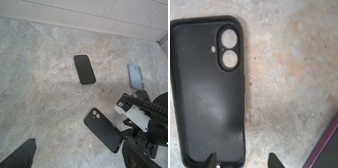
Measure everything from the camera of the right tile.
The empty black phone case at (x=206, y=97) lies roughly 0.068 meters from the fingertips.
